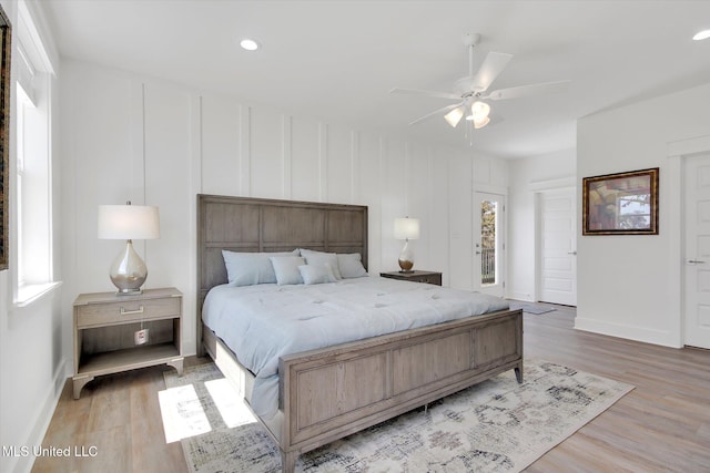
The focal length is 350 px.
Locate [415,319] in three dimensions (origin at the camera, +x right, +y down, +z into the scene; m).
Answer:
(0.41, 0.56, 2.34)

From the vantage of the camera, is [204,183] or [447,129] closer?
[204,183]

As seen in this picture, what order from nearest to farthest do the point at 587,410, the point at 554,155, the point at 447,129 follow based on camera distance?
the point at 587,410 < the point at 447,129 < the point at 554,155

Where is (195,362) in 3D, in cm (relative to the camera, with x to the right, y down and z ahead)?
(-153, 122, 336)

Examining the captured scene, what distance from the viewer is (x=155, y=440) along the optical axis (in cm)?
208

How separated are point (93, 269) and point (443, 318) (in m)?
3.05

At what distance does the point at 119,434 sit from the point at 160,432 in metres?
0.24

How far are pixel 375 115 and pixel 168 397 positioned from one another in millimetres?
3681

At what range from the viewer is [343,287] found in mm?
3359

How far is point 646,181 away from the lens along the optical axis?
409cm

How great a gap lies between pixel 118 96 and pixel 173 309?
6.74ft

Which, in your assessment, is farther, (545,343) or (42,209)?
(545,343)

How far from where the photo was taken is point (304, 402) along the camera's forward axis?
1.79 meters

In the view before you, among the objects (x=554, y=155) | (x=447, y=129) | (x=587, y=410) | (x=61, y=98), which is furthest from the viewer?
(x=554, y=155)

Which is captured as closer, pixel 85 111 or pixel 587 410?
pixel 587 410

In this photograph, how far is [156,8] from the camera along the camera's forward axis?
2365mm

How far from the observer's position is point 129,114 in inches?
130

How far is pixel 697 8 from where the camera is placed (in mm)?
2367

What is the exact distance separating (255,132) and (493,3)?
2.68 metres

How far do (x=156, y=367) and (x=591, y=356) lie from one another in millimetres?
4302

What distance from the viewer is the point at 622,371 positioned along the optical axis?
10.4 feet

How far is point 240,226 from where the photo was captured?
3812 mm

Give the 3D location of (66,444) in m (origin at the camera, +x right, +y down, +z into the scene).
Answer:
(-1.68, 1.21, 2.03)
